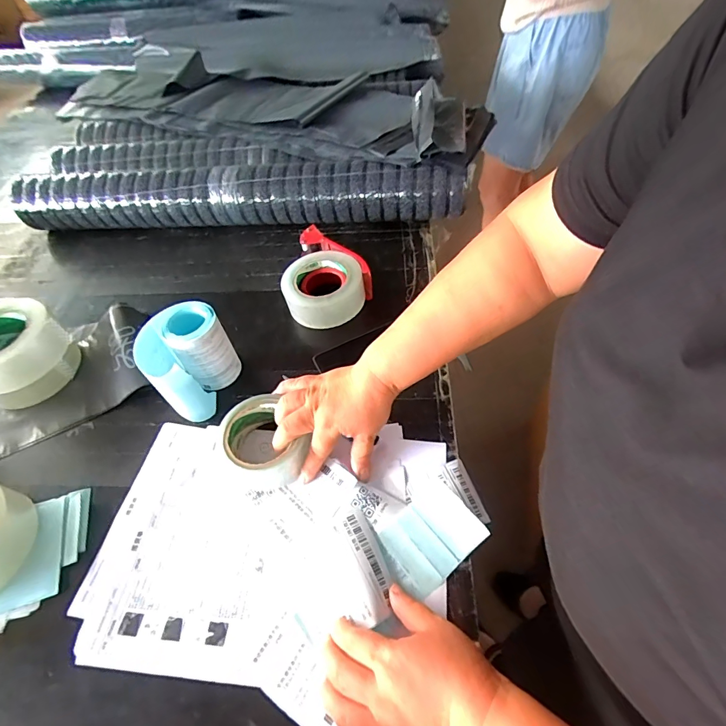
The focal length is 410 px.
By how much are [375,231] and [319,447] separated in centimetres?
45.1

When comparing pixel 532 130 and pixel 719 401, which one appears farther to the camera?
pixel 532 130

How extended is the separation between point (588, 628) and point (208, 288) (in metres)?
0.667

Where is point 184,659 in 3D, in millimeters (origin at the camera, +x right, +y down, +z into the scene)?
(-161, 266, 364)

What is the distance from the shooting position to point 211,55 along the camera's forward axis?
47.69 inches

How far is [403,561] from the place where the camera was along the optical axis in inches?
15.75

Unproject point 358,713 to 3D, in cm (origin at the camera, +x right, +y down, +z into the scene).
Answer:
(-0.3, 26.3, 30.4)

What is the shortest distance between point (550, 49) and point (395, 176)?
81.4 centimetres

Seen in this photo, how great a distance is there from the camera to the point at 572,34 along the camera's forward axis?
3.495 ft

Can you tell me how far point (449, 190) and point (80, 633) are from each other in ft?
2.395

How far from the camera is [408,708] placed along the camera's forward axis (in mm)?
293

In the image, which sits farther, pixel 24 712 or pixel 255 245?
pixel 255 245

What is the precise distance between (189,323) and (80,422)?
0.207 metres

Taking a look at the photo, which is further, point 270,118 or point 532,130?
point 532,130

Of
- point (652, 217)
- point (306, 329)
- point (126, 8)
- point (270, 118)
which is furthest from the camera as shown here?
point (126, 8)

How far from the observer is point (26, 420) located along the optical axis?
552mm

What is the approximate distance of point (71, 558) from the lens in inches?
16.85

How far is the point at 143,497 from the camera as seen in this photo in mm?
463

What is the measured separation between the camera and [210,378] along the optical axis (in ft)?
1.729

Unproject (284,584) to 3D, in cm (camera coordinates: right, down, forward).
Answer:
(-7.7, 21.7, 39.7)

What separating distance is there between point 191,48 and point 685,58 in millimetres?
1568

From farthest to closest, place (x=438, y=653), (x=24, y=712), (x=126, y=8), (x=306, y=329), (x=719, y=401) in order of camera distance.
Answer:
(x=126, y=8)
(x=306, y=329)
(x=24, y=712)
(x=438, y=653)
(x=719, y=401)

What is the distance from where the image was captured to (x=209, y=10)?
56.61 inches
